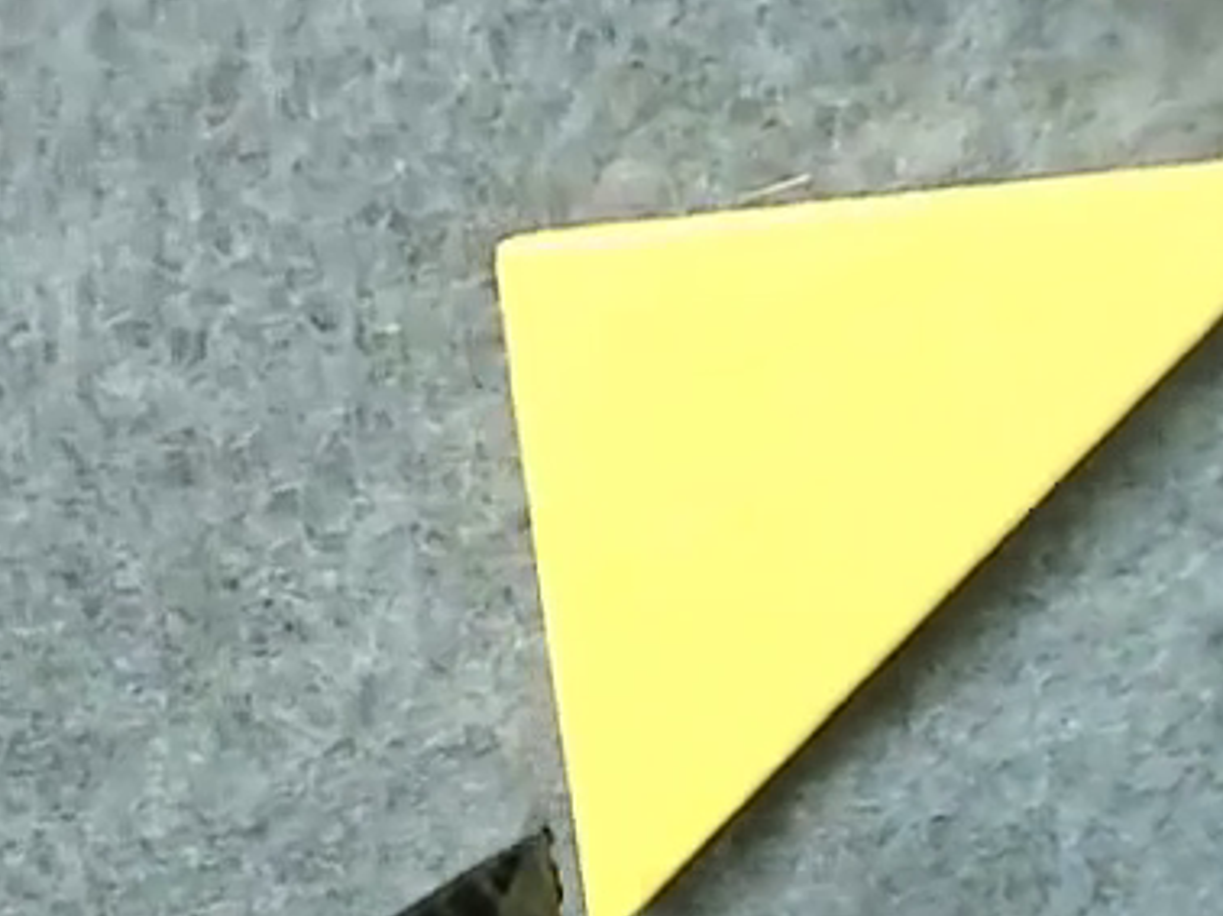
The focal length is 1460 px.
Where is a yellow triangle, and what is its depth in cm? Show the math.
Pixel: (794, 412)
Opposite edges: (648, 224), (985, 555)
Span in pixels = √((985 - 648)² + (555 - 224)²) = 472 px
True span ≈ 3.9 cm
Depth = focal length · true span / span in pixels = 1460 · 3.9 / 472 = 12.1 cm
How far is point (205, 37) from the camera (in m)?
0.125
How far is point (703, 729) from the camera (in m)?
0.131
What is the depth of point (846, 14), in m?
0.117
